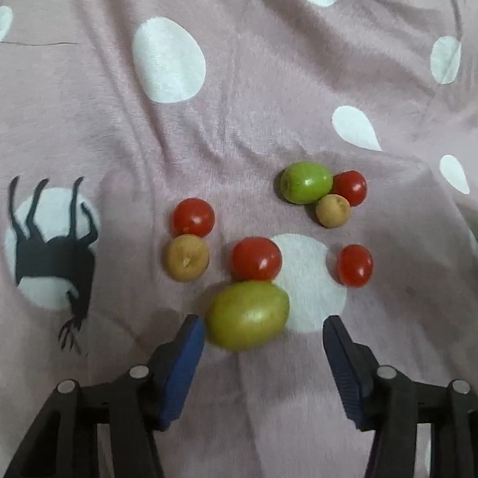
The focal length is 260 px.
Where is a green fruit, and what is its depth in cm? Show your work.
Location: (249, 312)
Edges: (240, 282), (255, 345)
Apparent size = sqrt((255 - 240)^2 + (345 - 282)^2) = 65 px
True size ≈ 3.3 cm
Distance = focal length * true size / apparent size = 260 * 3.3 / 65 = 13.2 cm
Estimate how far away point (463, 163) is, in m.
0.320
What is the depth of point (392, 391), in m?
0.062
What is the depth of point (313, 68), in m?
0.203
